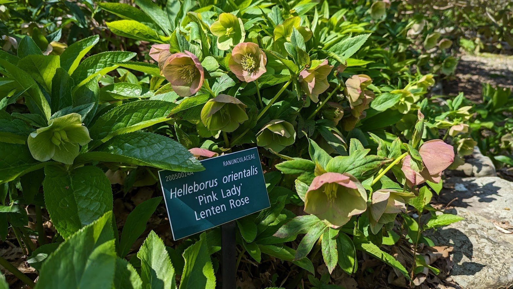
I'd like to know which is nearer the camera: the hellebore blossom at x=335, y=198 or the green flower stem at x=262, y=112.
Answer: The hellebore blossom.
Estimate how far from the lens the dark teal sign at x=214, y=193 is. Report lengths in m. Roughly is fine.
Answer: 0.51 m.
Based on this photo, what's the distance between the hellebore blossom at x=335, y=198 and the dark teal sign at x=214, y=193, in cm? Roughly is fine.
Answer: 14 cm.
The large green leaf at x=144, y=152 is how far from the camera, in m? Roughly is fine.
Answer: 0.47 m.
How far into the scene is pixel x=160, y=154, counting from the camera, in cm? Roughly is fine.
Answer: 47 cm.
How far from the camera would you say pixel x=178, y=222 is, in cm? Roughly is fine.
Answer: 48 cm.
